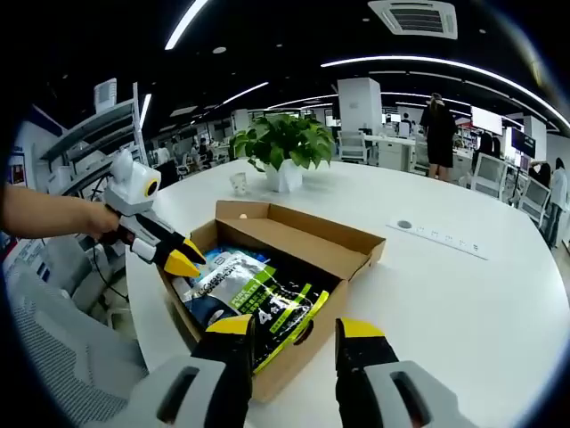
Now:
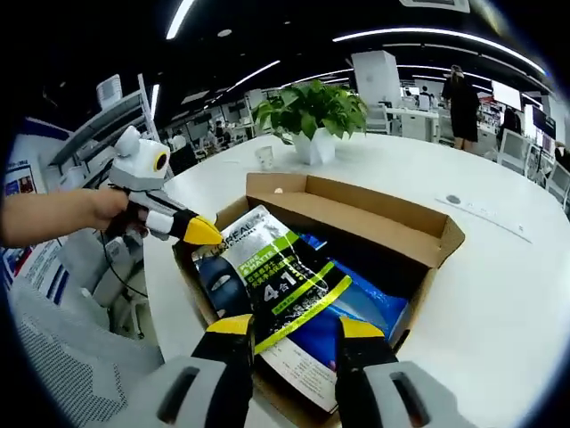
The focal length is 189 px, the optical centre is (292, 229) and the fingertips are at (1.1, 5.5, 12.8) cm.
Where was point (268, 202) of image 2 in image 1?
[232, 227]
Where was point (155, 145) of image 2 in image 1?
[147, 173]
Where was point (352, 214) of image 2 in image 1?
[301, 238]
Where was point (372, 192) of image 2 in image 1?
[321, 219]
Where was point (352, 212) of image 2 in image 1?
[302, 237]
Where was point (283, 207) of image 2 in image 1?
[243, 232]
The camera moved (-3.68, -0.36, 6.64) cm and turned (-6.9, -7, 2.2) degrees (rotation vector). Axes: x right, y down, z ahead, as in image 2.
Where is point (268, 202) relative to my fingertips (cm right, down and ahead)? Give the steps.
Match in image 1: (232, 227)
Lens distortion: too large to triangulate
Depth by eye ≈ 26.9 cm
Right of the camera = (x - centre x) * depth / focal length = (268 - 292) * 26.9 / 189 = -3.4 cm
Down from the camera = (y - centre y) * depth / focal length = (202 - 229) * 26.9 / 189 = -3.8 cm
From the fingertips = (right, down, depth) - fingertips = (-3.4, -3.8, 26.9) - (1.1, 5.5, 12.8) = (-4.5, -9.3, 14.1) cm
Would closing now pinch that exact spot? no
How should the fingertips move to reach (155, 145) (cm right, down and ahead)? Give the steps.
Match in image 1: (147, 173)
Lens distortion: too large to triangulate
Depth by eye ≈ 17.0 cm
Right of the camera ≈ -17.1 cm
Down from the camera ≈ -10.4 cm
From the fingertips = (right, down, depth) - fingertips = (-17.1, -10.4, 17.0) - (1.1, 5.5, 12.8) = (-18.2, -15.9, 4.2) cm
Would closing now pinch that exact spot? no
